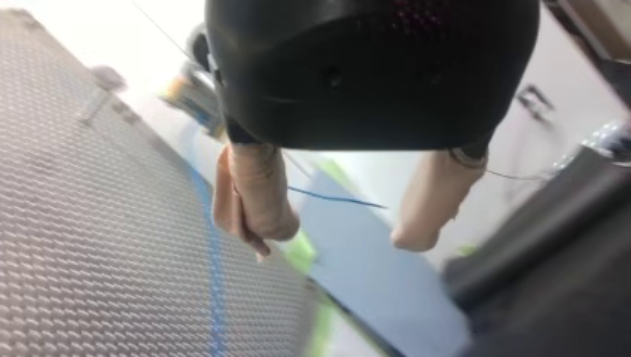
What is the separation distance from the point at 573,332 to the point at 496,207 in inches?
32.55

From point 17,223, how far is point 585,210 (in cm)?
136.8

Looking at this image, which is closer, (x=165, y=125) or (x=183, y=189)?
(x=183, y=189)

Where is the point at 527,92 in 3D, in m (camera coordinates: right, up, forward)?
(0.694, 0.335, 1.523)

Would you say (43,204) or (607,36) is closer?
(43,204)

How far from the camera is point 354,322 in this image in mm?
1052

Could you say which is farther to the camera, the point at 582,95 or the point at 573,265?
the point at 582,95

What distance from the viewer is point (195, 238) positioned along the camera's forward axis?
0.80 meters

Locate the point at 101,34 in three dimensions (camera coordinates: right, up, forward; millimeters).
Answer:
(-534, 385, 1108)

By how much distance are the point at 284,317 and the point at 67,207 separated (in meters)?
0.42

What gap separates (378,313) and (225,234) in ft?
1.48

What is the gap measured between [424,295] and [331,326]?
1.587 feet

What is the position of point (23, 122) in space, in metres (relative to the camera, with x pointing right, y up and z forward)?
(-0.442, 0.104, 0.673)

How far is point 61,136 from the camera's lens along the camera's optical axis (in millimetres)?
719

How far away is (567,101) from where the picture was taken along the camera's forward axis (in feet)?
4.99

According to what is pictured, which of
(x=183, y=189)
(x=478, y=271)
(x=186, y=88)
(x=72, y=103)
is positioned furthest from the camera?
(x=478, y=271)

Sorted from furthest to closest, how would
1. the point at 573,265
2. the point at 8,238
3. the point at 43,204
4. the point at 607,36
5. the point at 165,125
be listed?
the point at 607,36
the point at 573,265
the point at 165,125
the point at 43,204
the point at 8,238

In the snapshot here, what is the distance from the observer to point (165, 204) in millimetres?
806

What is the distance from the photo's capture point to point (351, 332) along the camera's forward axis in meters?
1.01

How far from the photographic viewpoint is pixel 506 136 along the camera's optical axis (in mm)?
1566

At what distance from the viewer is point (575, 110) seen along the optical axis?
5.004ft

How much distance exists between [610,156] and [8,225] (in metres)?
1.51

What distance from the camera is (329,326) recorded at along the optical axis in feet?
3.11
